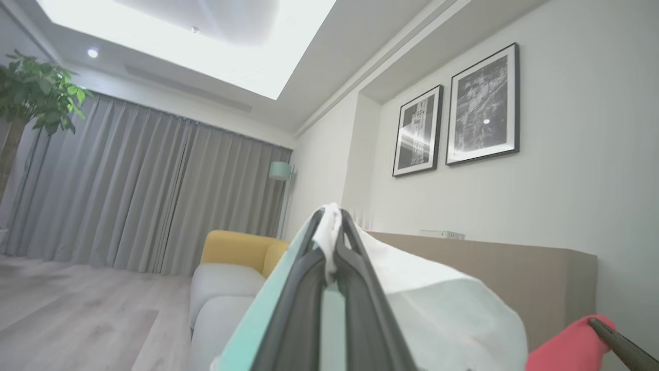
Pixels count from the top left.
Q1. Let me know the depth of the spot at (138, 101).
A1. ~3.20m

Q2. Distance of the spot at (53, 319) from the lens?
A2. ~1.46m

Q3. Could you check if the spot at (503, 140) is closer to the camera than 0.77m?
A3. No

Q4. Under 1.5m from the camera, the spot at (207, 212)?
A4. No

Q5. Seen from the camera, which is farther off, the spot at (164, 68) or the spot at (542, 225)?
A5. The spot at (164, 68)

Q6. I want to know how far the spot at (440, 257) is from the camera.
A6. ~1.16m

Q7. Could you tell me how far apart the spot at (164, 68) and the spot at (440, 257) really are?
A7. ~3.51m

